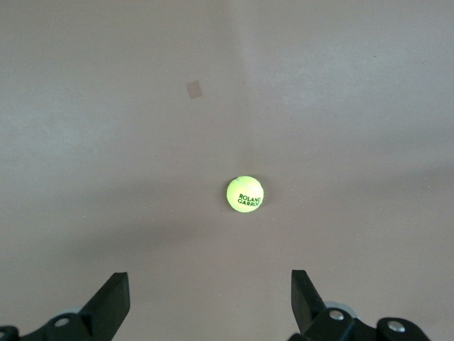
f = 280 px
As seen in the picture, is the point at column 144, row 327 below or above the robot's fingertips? Below
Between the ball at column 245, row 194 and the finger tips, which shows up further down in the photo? The finger tips
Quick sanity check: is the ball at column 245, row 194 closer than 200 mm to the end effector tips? No
